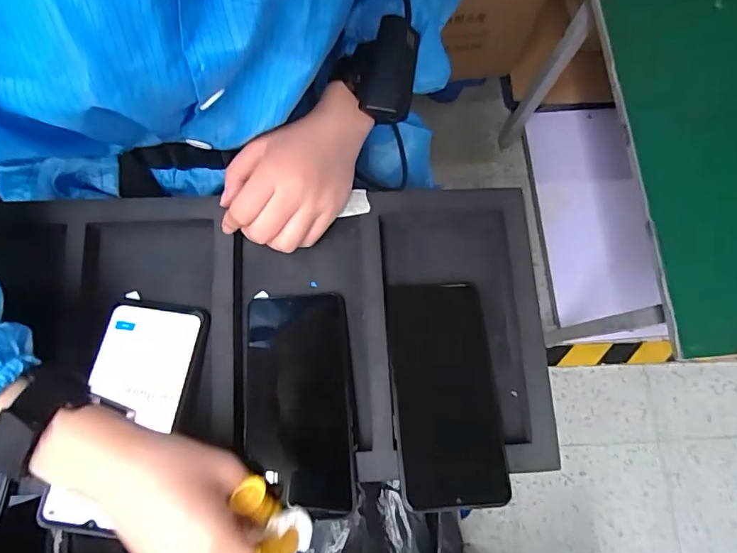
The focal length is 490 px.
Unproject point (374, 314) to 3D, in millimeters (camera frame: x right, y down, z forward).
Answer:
(5, 29, 375)

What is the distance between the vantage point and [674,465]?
103.3cm

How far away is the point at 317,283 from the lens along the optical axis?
1.317 ft

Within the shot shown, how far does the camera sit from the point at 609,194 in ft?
3.35

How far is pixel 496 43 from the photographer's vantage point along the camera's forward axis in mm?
924

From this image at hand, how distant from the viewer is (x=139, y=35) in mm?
234

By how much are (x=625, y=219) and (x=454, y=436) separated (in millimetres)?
807

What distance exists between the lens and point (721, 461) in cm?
102.1

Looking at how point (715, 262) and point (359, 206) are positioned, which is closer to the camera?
point (359, 206)

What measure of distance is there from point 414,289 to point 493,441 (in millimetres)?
130

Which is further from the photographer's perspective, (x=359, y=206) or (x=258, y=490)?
(x=359, y=206)

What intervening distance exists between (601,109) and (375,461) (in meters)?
0.98

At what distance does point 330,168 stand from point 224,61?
0.379ft

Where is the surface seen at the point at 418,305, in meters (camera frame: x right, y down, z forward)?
(0.040, 0.024, 0.400)

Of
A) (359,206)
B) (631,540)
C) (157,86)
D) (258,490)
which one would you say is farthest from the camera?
(631,540)

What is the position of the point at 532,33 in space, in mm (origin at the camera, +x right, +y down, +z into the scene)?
(352, -522, 1052)

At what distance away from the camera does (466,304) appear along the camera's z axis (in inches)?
15.66

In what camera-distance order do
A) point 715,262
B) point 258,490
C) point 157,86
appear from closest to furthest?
point 157,86
point 258,490
point 715,262

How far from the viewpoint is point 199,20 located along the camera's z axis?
25.4cm

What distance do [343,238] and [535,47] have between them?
87.8cm

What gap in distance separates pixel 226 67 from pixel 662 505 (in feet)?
3.71

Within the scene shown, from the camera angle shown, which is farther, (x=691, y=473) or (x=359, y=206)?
(x=691, y=473)

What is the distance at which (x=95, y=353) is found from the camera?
0.36 m
